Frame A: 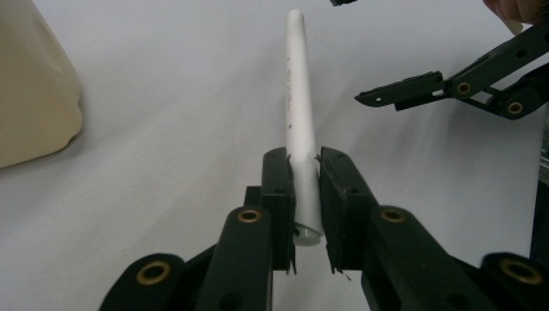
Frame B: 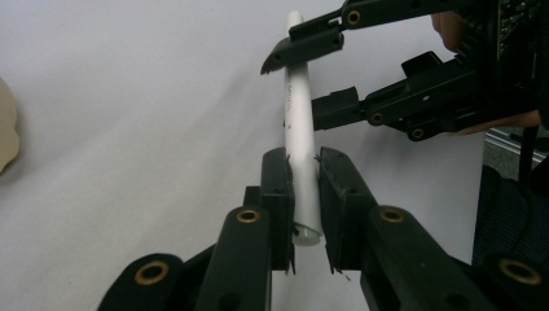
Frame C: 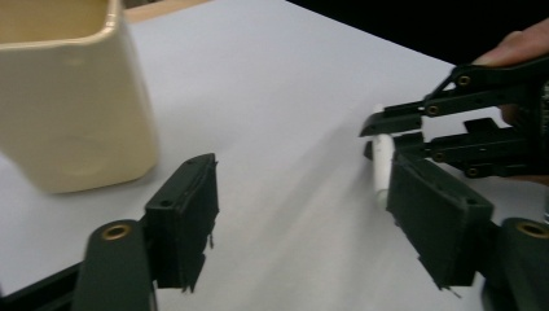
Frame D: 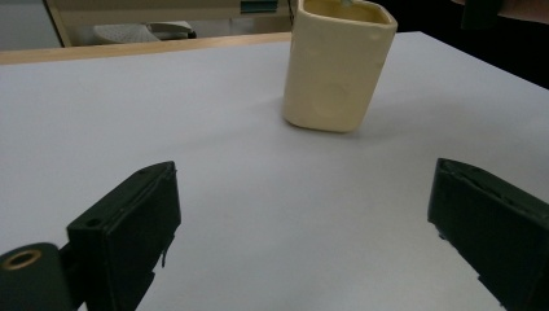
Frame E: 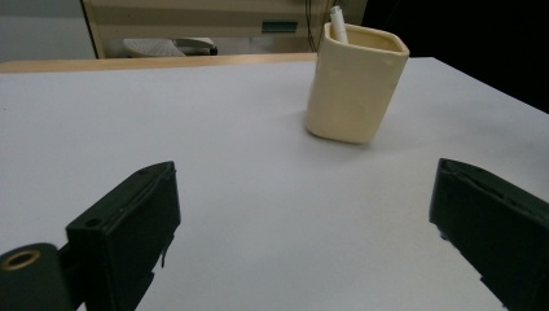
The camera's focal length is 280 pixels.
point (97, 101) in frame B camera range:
19.9cm.
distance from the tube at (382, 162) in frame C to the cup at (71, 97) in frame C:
18.9cm.
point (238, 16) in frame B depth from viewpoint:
27.2cm.
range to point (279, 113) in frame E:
36.0cm.
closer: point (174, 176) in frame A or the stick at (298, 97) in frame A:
The stick at (298, 97) in frame A.
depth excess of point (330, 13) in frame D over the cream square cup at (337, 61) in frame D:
4.2cm.
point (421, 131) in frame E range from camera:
37.1cm.
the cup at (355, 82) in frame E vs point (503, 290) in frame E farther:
The cup at (355, 82) in frame E.
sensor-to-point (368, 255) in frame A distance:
7.2cm.
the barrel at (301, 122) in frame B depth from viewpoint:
10.4cm.
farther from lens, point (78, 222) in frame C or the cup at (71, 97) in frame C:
Point (78, 222) in frame C.
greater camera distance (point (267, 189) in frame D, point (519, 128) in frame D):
Point (519, 128) in frame D.
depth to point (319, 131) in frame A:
19.5cm.
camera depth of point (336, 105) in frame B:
14.9cm.
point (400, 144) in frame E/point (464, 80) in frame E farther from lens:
Point (464, 80) in frame E.
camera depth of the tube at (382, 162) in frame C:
19.2cm.
